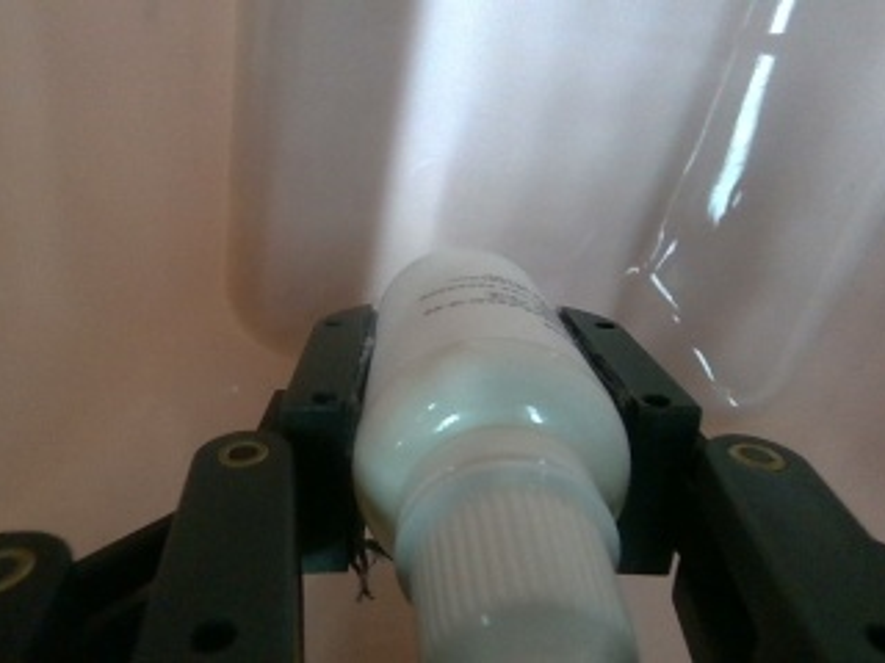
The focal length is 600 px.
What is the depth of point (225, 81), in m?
0.13
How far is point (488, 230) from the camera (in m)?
0.14
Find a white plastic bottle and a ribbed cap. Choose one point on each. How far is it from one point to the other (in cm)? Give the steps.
White plastic bottle: at (490, 443), depth: about 6.7 cm
Ribbed cap: at (513, 573), depth: about 5.5 cm
Offset in the image plane: about 1.0 cm
Depth offset = 6.7 - 5.5 = 1.2 cm
Total distance = sqrt(offset in the image plane^2 + depth offset^2) = sqrt(1.0^2 + 1.2^2) = 1.6 cm
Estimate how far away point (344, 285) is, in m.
0.15
